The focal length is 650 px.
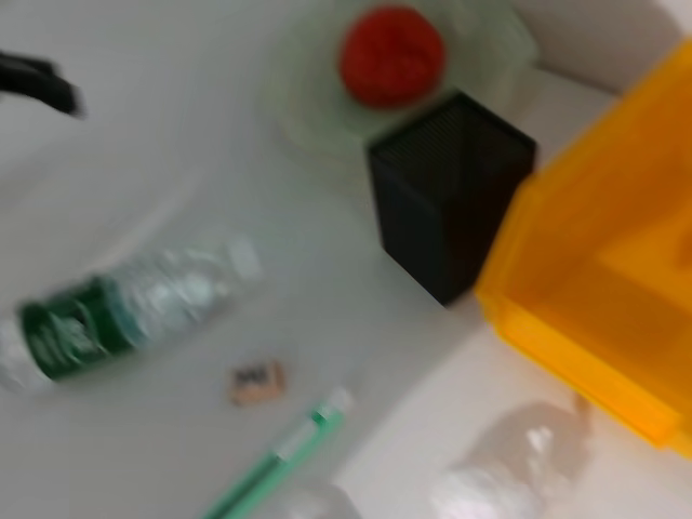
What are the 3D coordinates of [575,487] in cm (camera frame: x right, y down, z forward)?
(11.9, 12.1, 35.5)

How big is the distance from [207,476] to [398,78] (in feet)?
1.097

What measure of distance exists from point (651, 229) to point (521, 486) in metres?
0.199

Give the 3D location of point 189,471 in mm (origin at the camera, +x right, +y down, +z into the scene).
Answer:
(-97, 125, 391)

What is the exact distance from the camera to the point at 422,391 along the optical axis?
399 millimetres

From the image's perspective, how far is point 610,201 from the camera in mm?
405

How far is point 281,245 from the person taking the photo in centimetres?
49.0

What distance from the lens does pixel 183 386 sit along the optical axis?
428 millimetres

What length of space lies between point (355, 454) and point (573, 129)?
0.310 meters

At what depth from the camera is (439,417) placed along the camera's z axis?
388 millimetres

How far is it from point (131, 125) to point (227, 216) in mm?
168

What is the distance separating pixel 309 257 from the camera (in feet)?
1.571

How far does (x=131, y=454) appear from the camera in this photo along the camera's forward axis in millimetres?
404

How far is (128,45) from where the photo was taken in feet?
2.299

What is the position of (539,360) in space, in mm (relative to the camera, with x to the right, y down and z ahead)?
(106, 57, 376)

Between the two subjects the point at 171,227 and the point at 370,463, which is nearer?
the point at 370,463

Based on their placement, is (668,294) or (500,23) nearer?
(668,294)

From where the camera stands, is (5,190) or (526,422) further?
(5,190)

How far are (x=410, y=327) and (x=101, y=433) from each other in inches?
8.16

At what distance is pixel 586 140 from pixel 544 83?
22.3 cm

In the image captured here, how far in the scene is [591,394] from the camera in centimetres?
35.7
